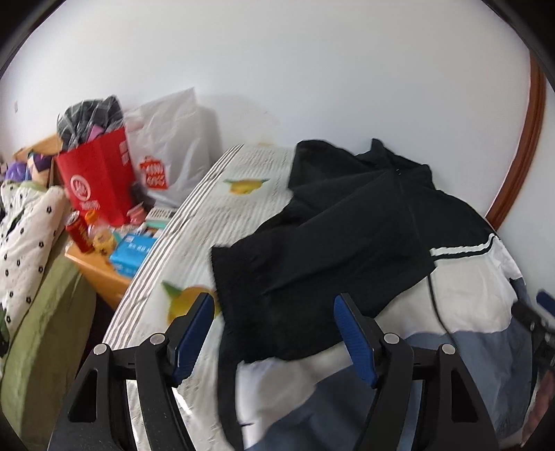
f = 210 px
Would you say the wooden nightstand at column 101, row 274 sits under 0.2 metres away from the camera? Reply YES or NO.
NO
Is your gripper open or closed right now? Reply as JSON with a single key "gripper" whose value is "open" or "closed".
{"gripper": "open"}
Estimate, in the real 3D scene, the distance from the red paper bag at column 97, row 180 to the white plastic bag at column 173, row 152. (Unit: metres)
0.226 metres
quick check: the surface at column 255, row 309 or the red paper bag at column 97, row 180 closer to cam?
the surface at column 255, row 309
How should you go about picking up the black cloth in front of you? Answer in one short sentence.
Pinch a raised fold or loose edge of the cloth and lift it slowly so it doesn't drag the fabric beneath.
Is it more than 0.2 metres from the camera to the white plastic bag at column 173, row 152? Reply YES or NO.
YES
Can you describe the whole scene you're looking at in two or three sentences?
Dark and light pieces of fabric are spread over a white patterned sheet with yellow shapes, against a pale wall. To the left are a red bag, a white plastic bag and a small wooden surface holding bottles and a blue item. A wooden frame stands at the right edge, and my two black gripper fingers reach in from the bottom.
